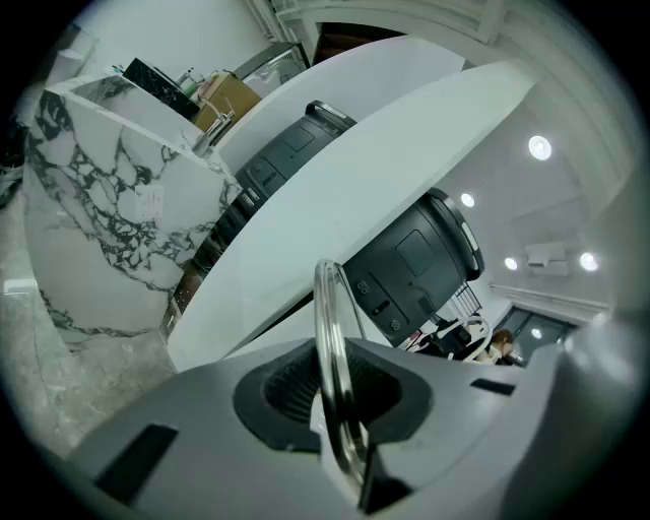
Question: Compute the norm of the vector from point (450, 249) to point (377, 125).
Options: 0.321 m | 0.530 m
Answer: 0.530 m

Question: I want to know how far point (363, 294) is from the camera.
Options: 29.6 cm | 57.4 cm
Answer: 57.4 cm

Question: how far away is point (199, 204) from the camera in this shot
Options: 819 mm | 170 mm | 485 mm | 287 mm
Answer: 287 mm

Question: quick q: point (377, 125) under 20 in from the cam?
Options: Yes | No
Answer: Yes

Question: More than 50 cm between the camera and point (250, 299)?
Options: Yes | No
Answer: No

